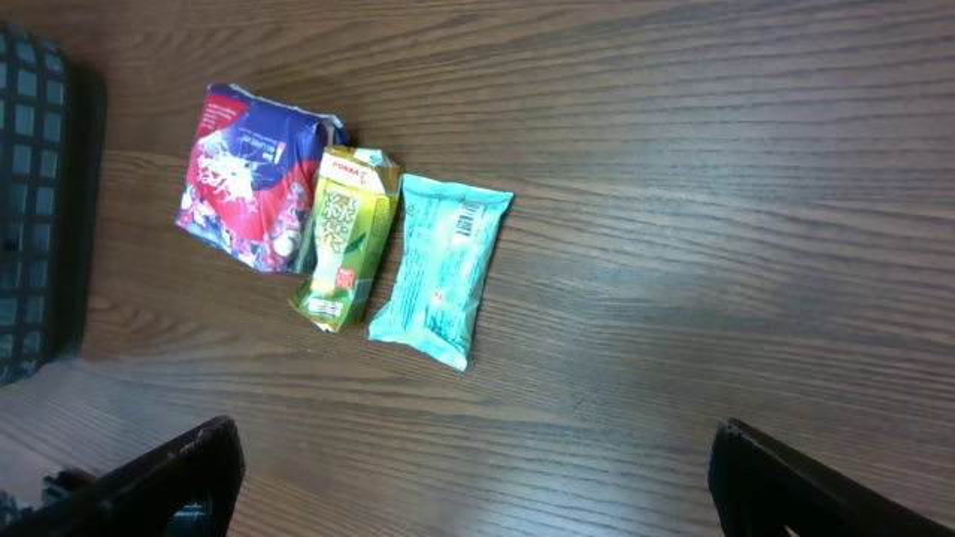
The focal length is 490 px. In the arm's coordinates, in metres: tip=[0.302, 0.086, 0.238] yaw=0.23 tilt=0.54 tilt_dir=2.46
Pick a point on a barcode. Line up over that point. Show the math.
Barcode: at (469, 208)
Going straight down, the gripper lands at: (602, 316)
Offset right in the picture ≈ -0.091 m
Offset up in the picture ≈ 0.075 m
Picture right, in the arm's axes = (cos(yaw), sin(yaw)) = (cos(0.23), sin(0.23)) = (0.974, 0.228)
Picture up, in the arm's axes = (-sin(yaw), cos(yaw)) = (-0.228, 0.974)
Move = offset right · picture right + offset up · picture up = -0.091 · (0.974, 0.228) + 0.075 · (-0.228, 0.974) = (-0.106, 0.052) m
Target = tip + move = (0.302, 0.086) + (-0.106, 0.052) = (0.196, 0.138) m
Length of the move = √((-0.106)² + 0.052²) = 0.118 m
Lined up before the move (within 0.02 m)? 0.118 ≥ 0.02, so no
